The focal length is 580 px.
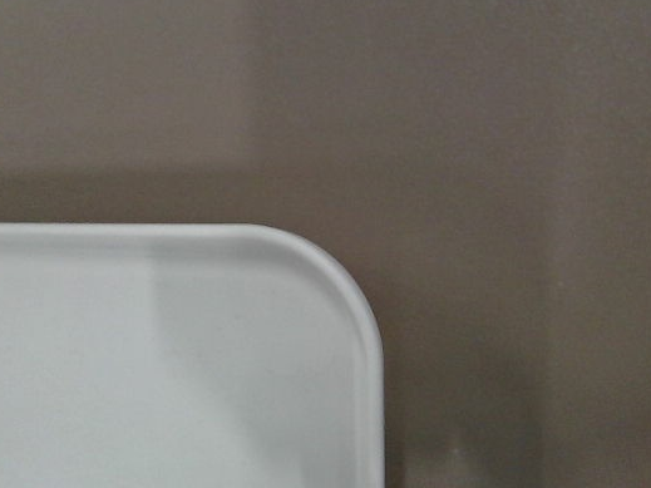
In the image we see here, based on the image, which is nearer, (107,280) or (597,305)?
(597,305)

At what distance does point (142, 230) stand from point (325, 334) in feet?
0.21

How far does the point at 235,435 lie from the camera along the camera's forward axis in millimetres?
173

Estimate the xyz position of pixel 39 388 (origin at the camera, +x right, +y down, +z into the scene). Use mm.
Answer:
(-93, 47, 187)

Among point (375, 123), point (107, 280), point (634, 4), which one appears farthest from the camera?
point (107, 280)

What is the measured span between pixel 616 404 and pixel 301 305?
8.7 cm

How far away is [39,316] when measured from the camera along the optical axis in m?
0.19

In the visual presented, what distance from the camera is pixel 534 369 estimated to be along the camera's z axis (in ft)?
0.50

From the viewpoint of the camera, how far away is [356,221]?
0.16m

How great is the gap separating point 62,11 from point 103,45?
2.0 cm

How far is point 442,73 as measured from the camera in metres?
0.15

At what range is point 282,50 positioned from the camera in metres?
0.17

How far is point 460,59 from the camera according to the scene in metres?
0.15

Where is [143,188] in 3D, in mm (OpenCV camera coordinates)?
(-59, -18, 188)

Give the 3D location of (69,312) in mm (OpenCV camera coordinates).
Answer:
(-82, 22, 185)

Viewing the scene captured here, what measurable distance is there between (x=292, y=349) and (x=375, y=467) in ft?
0.13

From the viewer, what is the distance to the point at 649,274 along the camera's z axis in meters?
0.14

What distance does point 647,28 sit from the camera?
0.437ft

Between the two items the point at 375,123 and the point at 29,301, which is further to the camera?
the point at 29,301

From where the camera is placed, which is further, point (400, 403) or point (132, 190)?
point (132, 190)

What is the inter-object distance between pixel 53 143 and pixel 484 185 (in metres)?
0.14

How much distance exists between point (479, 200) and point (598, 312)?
41mm

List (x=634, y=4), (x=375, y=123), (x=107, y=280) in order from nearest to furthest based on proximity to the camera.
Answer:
(x=634, y=4)
(x=375, y=123)
(x=107, y=280)
